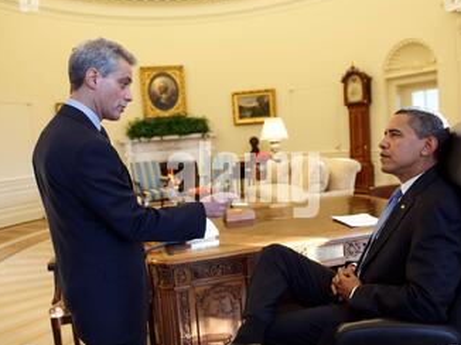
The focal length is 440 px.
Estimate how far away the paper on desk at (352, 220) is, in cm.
292.5
